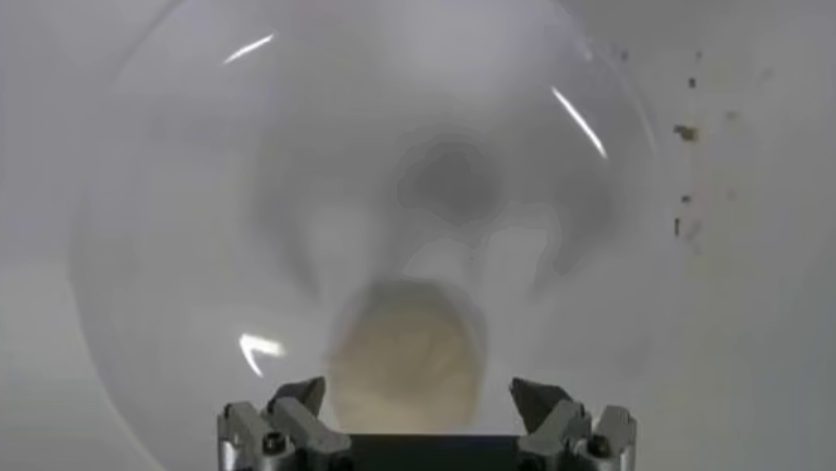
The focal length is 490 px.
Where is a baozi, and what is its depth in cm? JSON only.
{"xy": [406, 357], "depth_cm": 28.1}
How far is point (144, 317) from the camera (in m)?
0.27
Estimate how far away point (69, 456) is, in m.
0.27
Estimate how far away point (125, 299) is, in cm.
26.8
